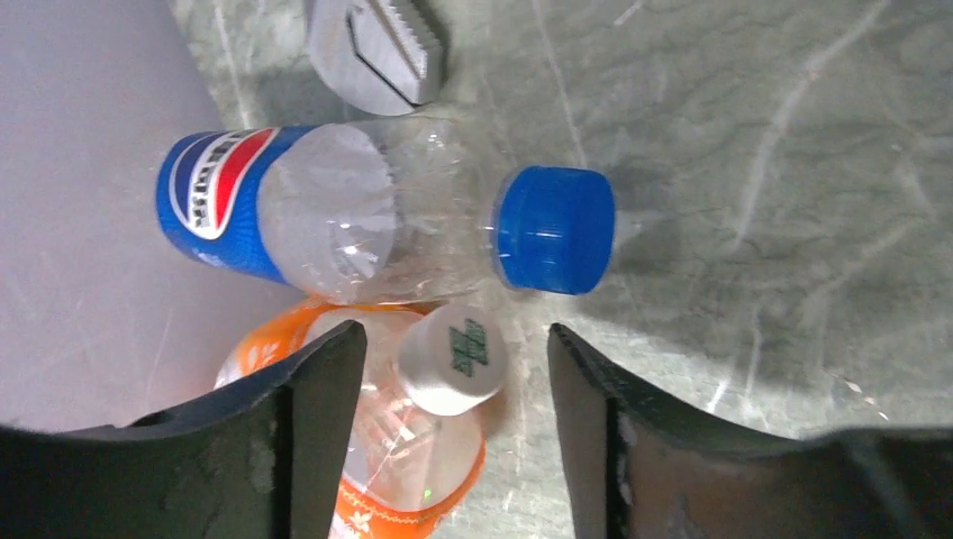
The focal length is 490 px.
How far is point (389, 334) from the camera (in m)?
0.15
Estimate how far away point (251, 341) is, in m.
0.17
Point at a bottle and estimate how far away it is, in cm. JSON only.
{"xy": [372, 212], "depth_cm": 12.9}
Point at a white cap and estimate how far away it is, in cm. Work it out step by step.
Pixel: (451, 358)
Opposite edges: (402, 384), (501, 335)
Size in pixels = √((501 - 402)² + (384 - 335)²) = 110 px
Actual size ≈ 3.1 cm
Depth = focal length × actual size / size in pixels = 490 × 3.1 / 110 = 13.8 cm
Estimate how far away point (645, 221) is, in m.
0.13
